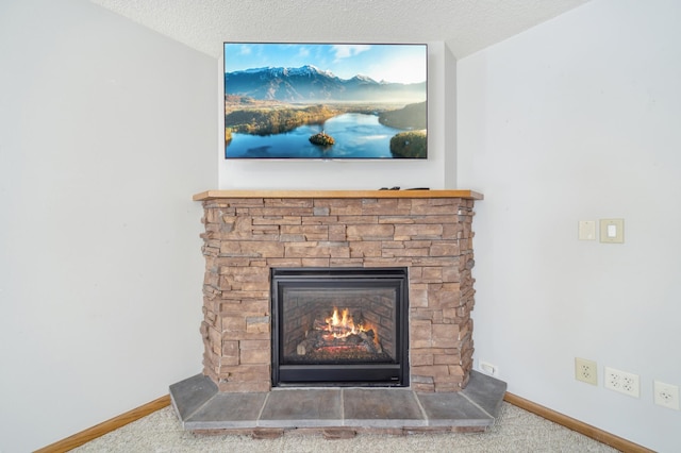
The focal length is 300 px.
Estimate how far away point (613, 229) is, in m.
1.54
